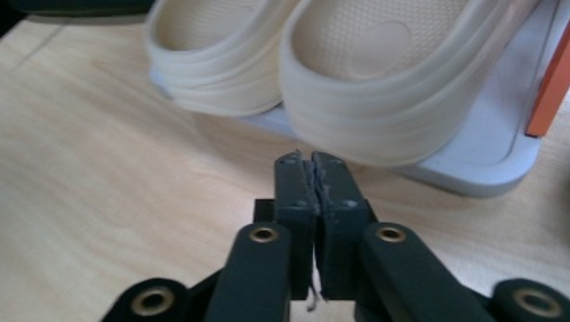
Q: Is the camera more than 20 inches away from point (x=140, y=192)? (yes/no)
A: no
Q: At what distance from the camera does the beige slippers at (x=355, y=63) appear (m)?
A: 0.159
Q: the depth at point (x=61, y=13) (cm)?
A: 33.9
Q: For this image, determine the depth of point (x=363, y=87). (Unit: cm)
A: 12.3
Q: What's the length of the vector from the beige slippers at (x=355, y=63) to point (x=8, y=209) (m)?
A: 0.247
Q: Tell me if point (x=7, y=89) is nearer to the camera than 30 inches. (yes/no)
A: yes
